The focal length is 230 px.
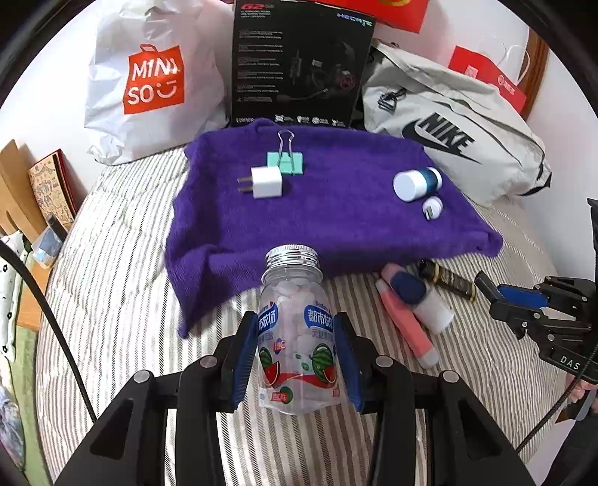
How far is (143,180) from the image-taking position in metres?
0.245

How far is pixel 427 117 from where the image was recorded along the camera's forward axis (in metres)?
0.274

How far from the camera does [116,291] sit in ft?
0.532

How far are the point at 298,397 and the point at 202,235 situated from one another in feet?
0.468

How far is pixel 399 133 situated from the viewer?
318mm

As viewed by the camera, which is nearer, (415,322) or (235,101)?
(415,322)

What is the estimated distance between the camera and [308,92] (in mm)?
296

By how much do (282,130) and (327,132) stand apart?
6.4 cm

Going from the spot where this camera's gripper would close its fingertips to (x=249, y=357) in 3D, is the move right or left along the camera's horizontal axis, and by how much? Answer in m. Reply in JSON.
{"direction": "left", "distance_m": 0.019}

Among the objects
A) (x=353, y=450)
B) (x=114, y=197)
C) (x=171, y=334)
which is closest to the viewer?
(x=353, y=450)

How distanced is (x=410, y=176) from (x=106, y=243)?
35.6 cm

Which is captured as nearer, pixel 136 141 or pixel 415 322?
pixel 415 322

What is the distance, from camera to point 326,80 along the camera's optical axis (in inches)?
11.00

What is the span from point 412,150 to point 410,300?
0.868 feet

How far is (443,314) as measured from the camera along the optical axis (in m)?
0.154

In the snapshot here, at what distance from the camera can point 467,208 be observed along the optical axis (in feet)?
0.763

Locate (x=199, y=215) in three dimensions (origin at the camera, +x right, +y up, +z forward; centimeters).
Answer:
(-8.1, 3.8, 17.9)

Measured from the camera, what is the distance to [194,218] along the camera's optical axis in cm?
17.1

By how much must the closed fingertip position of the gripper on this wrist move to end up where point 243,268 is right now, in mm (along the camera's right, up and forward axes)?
(-36, 28, 25)

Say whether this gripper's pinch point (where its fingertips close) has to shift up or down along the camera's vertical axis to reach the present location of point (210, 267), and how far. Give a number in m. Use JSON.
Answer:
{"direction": "up", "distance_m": 0.030}

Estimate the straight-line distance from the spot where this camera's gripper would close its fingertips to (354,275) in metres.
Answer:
0.087

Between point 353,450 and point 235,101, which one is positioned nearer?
point 353,450

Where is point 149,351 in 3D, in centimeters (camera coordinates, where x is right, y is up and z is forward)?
(-11.2, -7.0, 14.1)

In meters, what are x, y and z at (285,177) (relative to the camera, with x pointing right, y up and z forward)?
(-0.011, 0.095, 0.255)

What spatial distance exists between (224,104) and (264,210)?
228 millimetres

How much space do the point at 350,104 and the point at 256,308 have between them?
36.0 centimetres

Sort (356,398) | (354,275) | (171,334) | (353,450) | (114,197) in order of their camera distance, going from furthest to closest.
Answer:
(114,197) > (354,275) > (171,334) > (353,450) > (356,398)
